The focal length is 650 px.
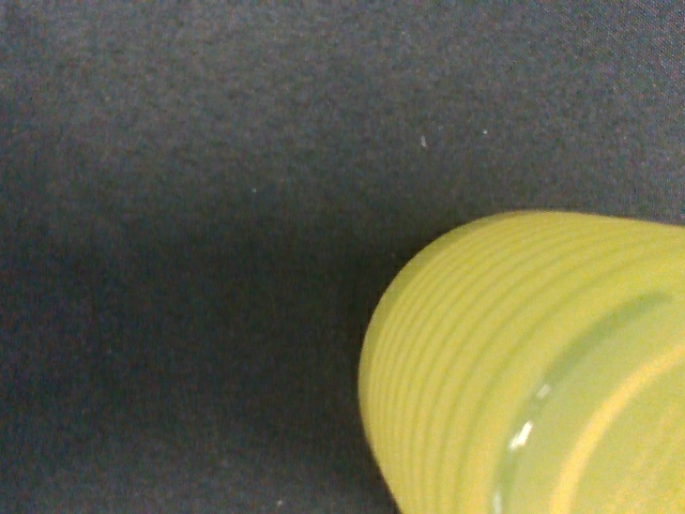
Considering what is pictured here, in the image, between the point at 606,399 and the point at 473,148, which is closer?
the point at 606,399

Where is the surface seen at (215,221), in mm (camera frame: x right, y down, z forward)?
(-29, -8, 145)

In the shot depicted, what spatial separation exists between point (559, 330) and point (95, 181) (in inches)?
4.37

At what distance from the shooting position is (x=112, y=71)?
14.5 cm

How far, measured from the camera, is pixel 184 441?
0.145 metres

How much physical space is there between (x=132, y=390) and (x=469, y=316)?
0.088 metres

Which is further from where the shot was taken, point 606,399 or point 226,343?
point 226,343

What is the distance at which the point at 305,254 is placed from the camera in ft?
0.474

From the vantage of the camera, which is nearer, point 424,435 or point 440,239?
point 424,435

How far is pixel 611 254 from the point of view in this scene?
79 mm

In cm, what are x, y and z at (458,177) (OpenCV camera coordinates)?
(2.5, -1.8, 14.4)

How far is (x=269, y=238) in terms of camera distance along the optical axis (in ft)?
0.475

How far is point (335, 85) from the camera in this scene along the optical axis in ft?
0.474

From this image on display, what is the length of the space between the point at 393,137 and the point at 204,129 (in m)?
0.042

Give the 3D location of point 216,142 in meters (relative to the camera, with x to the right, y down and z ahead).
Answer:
(-0.028, -0.026, 0.145)

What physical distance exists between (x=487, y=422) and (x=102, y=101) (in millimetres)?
114

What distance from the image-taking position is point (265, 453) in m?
0.145

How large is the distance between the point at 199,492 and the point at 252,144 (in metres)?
0.078

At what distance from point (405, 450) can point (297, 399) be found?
0.053 meters

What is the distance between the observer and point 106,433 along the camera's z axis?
0.145 m

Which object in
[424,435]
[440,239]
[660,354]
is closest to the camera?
[660,354]

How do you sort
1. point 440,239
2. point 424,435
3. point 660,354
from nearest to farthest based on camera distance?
1. point 660,354
2. point 424,435
3. point 440,239

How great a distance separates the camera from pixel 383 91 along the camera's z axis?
14.4 centimetres
